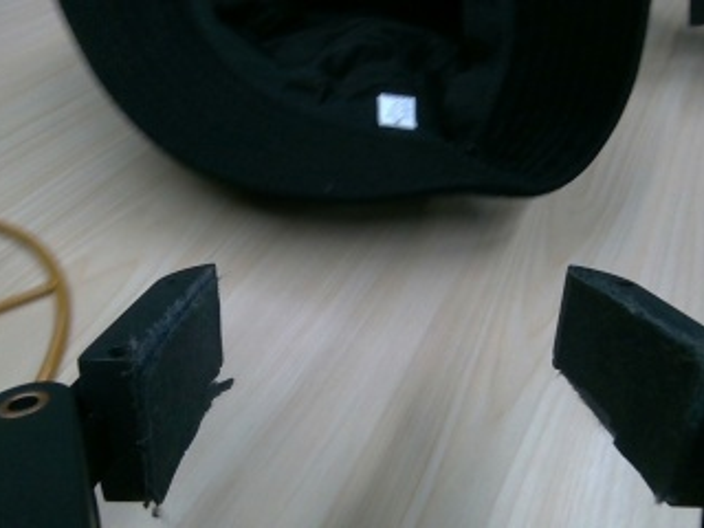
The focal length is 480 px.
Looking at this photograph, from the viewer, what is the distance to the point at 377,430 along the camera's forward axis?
0.171 m

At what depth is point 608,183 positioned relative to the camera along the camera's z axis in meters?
0.260

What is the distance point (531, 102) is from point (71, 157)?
24.4 cm

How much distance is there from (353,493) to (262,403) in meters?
0.045

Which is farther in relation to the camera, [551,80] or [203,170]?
[551,80]

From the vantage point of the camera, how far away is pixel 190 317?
0.264ft

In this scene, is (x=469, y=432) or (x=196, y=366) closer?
(x=196, y=366)

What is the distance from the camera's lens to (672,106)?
31.1 cm

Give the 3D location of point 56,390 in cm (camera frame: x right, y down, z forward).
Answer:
(-4.0, 1.7, 6.4)

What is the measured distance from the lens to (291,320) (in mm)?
199

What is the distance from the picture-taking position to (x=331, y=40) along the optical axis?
316mm

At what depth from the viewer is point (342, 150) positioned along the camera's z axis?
8.47 inches

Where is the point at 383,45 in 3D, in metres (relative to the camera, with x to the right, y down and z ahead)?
(0.020, -0.141, 0.306)

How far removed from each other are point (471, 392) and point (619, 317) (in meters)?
0.108

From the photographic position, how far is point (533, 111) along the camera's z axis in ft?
0.739

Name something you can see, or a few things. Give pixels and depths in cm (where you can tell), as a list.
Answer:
- gold wire (9, 304)
- hat (355, 93): 28.1 cm

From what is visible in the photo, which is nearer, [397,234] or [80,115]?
[397,234]

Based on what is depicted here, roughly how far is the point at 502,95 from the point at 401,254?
98mm
